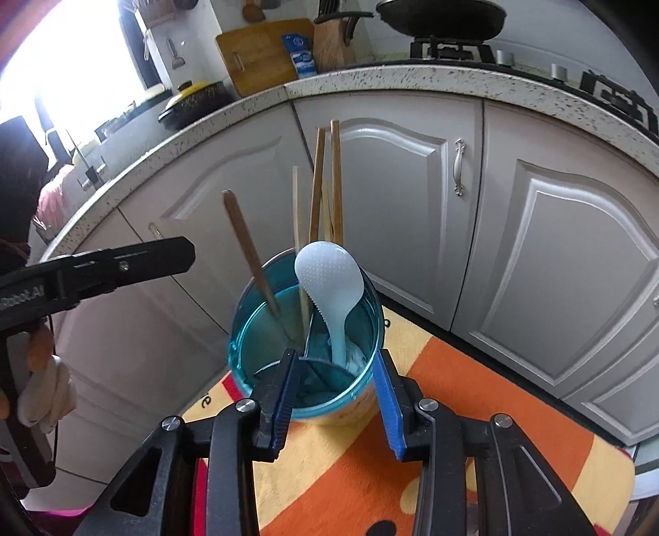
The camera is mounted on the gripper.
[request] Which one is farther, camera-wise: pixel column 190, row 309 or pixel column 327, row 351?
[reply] pixel column 190, row 309
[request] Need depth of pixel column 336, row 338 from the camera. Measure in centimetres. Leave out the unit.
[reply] 21.4
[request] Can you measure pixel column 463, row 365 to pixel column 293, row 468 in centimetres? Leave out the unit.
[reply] 21.4
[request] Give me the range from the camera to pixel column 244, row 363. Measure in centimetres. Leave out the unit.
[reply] 18.7
